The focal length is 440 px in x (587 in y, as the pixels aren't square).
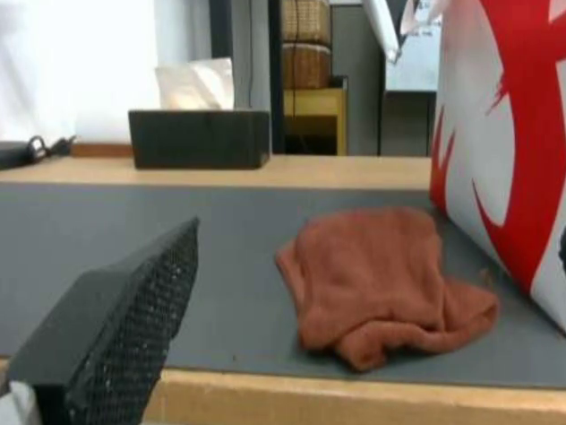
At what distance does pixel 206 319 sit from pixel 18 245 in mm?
266

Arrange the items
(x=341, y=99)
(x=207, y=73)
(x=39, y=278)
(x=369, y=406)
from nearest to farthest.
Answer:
(x=369, y=406) → (x=39, y=278) → (x=207, y=73) → (x=341, y=99)

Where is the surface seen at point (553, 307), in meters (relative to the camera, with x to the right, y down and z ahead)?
(0.182, 0.049, 0.276)

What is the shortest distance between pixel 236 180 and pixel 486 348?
0.503m

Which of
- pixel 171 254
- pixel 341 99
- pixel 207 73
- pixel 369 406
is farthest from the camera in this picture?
pixel 341 99

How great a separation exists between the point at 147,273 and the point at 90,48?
3.225ft

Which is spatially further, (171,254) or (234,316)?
(234,316)

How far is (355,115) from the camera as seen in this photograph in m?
2.731

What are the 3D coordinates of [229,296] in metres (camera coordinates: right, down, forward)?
(-0.042, 0.049, 0.348)

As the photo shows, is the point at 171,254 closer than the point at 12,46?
Yes

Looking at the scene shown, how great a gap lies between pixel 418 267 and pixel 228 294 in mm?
148

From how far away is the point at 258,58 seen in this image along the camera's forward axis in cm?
131.9

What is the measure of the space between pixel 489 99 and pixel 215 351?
263 millimetres

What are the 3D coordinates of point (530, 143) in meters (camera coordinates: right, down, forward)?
(0.177, -0.037, 0.295)

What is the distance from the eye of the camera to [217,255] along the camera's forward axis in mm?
425

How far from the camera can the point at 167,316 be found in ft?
0.348

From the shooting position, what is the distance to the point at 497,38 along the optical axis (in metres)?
0.332

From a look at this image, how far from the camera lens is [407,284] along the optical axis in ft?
0.937

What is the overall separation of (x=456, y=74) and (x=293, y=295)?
23.5 cm

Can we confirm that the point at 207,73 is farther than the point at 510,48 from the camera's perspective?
Yes

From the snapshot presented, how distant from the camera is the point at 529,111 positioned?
0.968 ft

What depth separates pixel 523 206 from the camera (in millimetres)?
305

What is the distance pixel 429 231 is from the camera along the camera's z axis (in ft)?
1.102
